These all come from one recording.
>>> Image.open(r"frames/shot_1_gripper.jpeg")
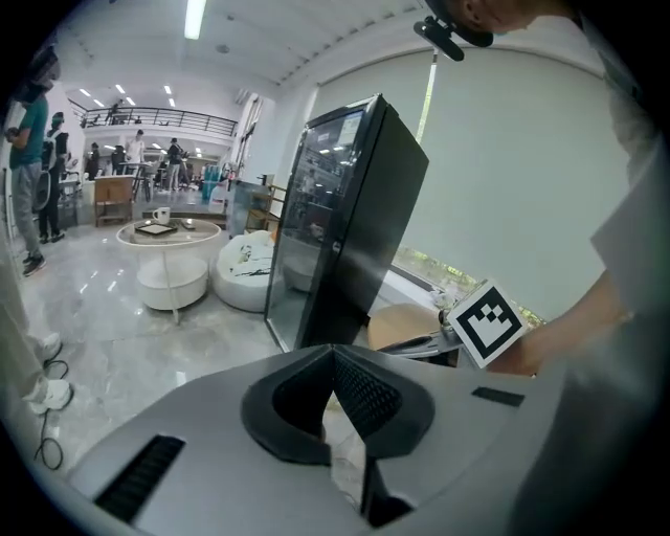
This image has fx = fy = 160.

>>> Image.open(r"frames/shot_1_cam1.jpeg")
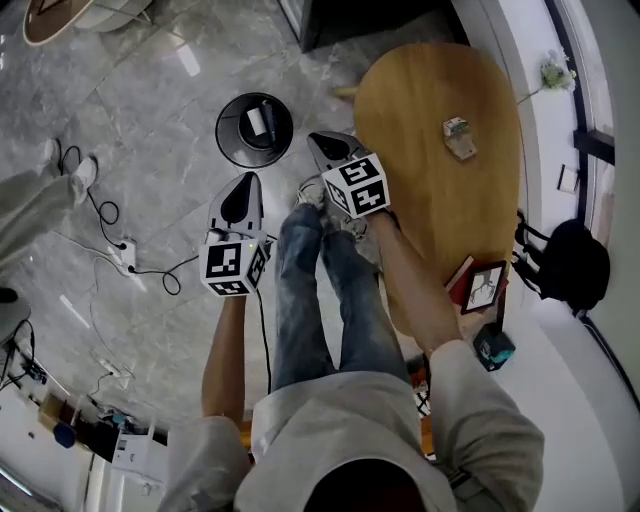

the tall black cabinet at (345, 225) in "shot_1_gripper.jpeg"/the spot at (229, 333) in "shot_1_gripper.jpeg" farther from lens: The spot at (229, 333) in "shot_1_gripper.jpeg"
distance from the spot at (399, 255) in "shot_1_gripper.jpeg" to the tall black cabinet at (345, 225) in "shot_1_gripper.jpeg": 1032 millimeters
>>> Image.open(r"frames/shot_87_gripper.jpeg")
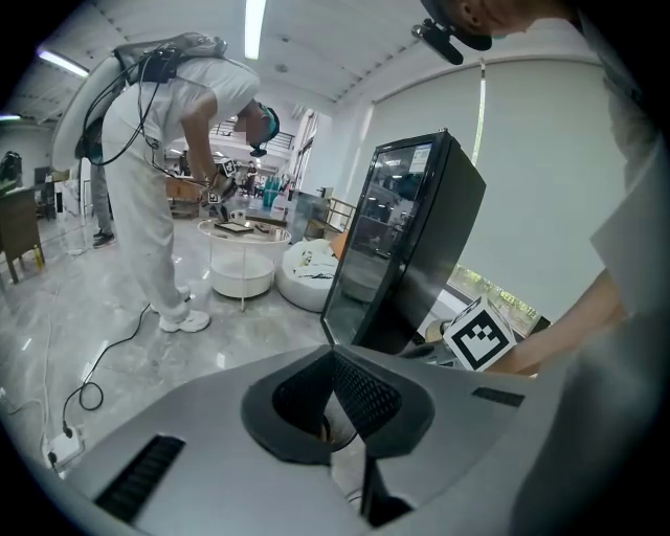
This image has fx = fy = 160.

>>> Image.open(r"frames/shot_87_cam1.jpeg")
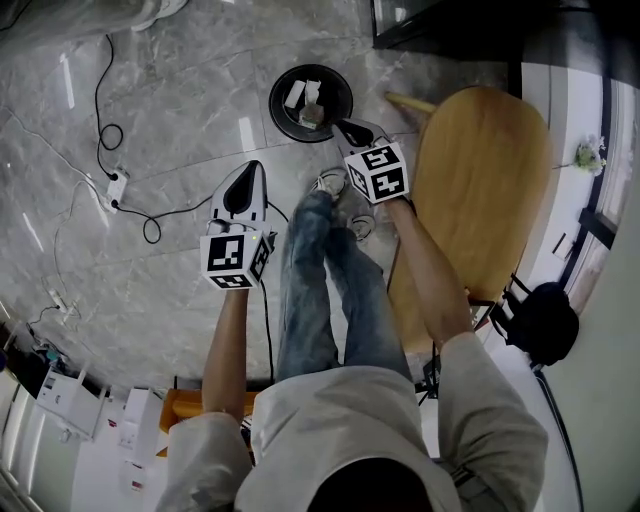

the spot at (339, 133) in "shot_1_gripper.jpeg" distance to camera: 374 millimeters
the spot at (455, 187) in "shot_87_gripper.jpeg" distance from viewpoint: 412 millimeters
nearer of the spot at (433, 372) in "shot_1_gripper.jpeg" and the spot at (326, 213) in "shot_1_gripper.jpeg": The spot at (433, 372) in "shot_1_gripper.jpeg"
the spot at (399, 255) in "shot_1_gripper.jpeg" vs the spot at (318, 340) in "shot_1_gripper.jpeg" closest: The spot at (318, 340) in "shot_1_gripper.jpeg"
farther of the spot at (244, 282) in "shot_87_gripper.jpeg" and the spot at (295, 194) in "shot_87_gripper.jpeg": The spot at (295, 194) in "shot_87_gripper.jpeg"
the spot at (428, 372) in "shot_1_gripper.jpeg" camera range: 64 millimeters
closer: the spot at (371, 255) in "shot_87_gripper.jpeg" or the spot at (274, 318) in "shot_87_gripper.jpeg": The spot at (371, 255) in "shot_87_gripper.jpeg"
